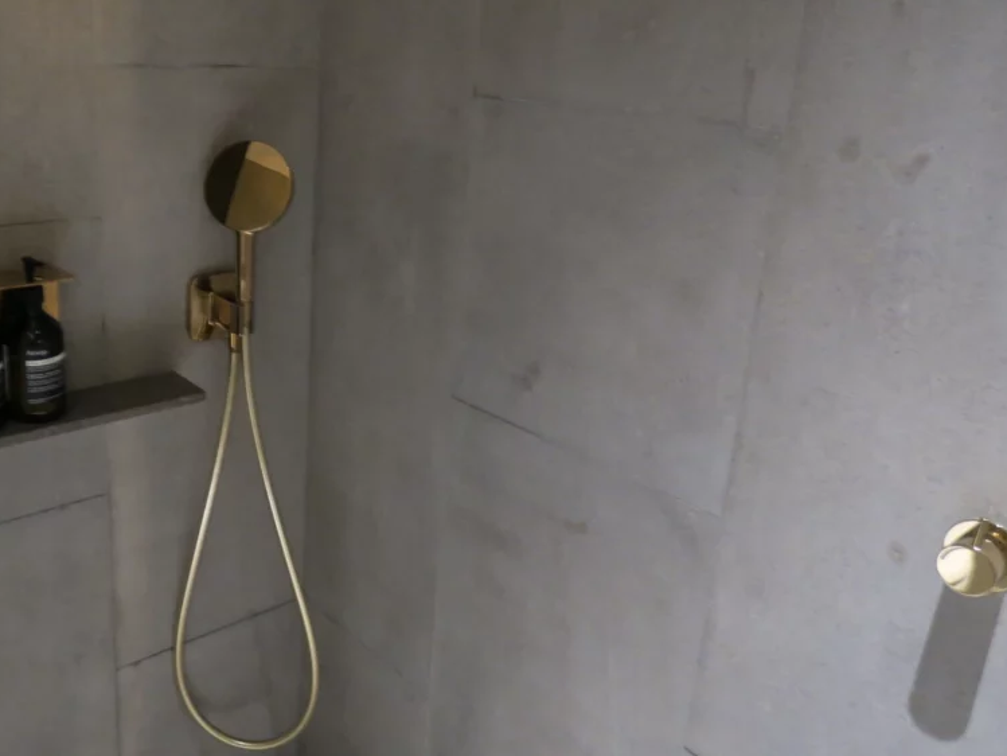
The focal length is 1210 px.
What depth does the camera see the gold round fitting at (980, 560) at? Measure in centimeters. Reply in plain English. From the viewpoint of this photo, the gold round fitting at (980, 560) is 107.7 cm away.
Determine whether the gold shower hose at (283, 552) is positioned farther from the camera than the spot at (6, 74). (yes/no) yes
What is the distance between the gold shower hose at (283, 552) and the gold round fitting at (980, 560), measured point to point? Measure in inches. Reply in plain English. The Euclidean distance from the gold shower hose at (283, 552) to the gold round fitting at (980, 560) measures 38.8 in.
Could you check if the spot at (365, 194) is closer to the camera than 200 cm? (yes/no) yes
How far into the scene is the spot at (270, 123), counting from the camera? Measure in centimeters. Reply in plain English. From the viewpoint of this photo, the spot at (270, 123) is 164.9 cm away.
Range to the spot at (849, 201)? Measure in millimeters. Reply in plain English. The camera sees the spot at (849, 201) at a depth of 1155 mm.
